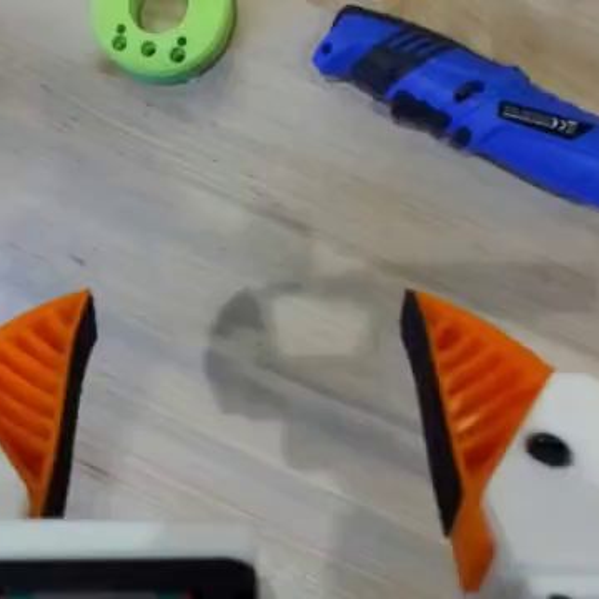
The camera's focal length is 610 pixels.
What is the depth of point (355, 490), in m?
0.393
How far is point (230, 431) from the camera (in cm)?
40.1
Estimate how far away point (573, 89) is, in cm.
37.2
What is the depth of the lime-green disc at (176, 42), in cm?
38.3
